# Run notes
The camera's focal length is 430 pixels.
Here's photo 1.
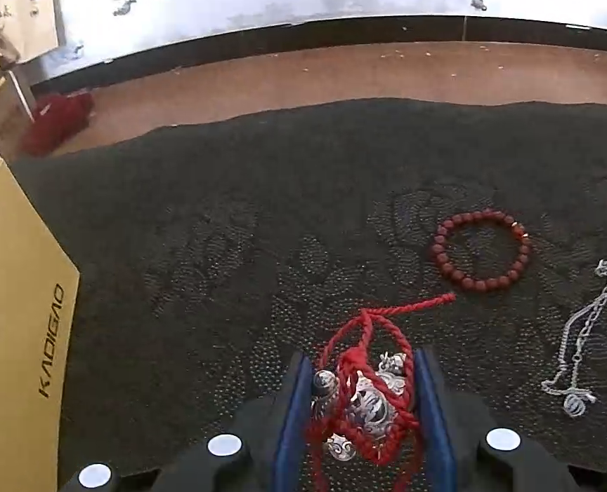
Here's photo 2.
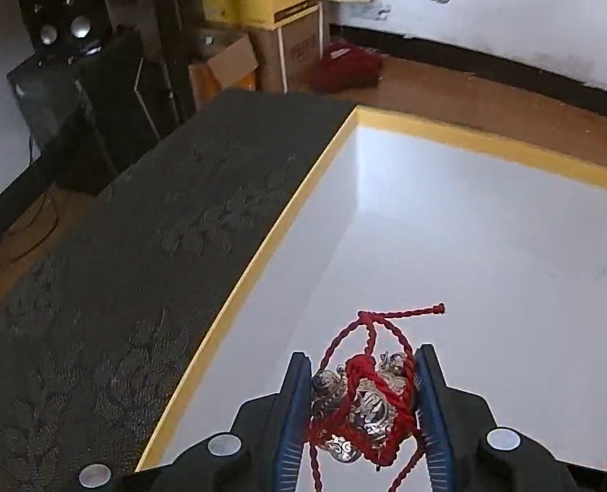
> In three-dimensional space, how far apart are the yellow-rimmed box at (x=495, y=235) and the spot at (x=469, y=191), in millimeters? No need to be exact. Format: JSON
{"answer_mm": 51}
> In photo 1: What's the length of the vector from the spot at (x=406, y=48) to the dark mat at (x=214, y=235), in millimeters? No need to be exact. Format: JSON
{"answer_mm": 1344}
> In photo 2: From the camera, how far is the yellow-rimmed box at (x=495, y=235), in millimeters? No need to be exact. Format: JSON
{"answer_mm": 337}
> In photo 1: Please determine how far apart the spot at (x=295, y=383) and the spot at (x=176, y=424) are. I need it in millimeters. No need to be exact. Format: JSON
{"answer_mm": 137}
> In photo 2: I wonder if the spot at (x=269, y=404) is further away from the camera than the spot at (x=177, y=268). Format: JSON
{"answer": false}
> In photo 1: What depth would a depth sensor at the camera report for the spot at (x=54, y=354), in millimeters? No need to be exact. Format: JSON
{"answer_mm": 222}
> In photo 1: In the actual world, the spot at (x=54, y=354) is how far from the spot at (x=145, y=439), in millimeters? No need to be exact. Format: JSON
{"answer_mm": 78}
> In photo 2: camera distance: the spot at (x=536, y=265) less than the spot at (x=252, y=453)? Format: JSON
{"answer": false}
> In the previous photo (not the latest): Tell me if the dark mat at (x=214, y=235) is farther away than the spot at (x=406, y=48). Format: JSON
{"answer": false}
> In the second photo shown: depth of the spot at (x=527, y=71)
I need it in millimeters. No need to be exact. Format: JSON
{"answer_mm": 1324}
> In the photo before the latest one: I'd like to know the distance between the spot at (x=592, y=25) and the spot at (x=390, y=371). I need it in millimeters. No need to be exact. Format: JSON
{"answer_mm": 1856}
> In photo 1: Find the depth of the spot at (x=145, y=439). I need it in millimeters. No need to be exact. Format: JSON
{"answer_mm": 203}
